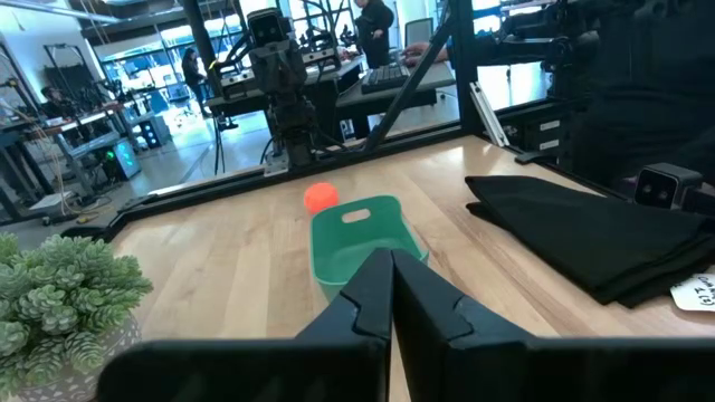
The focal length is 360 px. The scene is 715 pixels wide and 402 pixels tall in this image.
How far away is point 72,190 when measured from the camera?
3535mm

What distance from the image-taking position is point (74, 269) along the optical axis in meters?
0.28

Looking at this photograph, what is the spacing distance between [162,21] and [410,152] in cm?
470.5

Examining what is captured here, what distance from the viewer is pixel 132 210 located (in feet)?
2.28

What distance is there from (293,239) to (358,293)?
43.2 centimetres

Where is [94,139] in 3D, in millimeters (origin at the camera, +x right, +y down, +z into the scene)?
(-2893, -713, 3892)

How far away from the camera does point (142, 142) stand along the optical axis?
4421 millimetres

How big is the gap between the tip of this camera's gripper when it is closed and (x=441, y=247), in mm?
309

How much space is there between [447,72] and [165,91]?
443.4 centimetres

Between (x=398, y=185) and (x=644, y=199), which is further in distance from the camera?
(x=398, y=185)

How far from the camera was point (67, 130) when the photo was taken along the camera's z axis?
350.1 centimetres

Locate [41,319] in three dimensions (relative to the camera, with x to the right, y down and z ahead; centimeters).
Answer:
(-22.2, 8.0, 24.9)

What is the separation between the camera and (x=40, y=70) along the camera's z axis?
12.656 ft

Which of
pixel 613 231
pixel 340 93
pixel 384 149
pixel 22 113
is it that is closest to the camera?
pixel 613 231

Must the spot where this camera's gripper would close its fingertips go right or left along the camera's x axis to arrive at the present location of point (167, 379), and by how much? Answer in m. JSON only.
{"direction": "left", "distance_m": 0.030}

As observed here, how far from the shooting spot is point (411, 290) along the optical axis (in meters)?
0.08

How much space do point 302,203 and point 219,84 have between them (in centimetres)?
69.8

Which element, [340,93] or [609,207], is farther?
[340,93]

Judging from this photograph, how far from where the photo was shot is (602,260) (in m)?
0.31

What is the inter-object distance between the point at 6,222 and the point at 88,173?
0.79 metres

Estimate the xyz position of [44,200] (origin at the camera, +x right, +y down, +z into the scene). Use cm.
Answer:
(-296.9, -3.8, 335.7)

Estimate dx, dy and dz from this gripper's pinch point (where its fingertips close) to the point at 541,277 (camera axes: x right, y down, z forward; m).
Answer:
(0.155, 0.047, 0.218)

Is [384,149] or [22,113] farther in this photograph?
[22,113]

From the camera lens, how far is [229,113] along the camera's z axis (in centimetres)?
114.8

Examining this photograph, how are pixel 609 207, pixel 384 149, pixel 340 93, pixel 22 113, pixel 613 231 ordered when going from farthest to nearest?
pixel 22 113
pixel 340 93
pixel 384 149
pixel 609 207
pixel 613 231

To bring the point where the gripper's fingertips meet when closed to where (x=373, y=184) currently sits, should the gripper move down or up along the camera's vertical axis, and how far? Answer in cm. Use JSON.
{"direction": "up", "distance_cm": 5.2}

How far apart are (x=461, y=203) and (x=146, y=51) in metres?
4.88
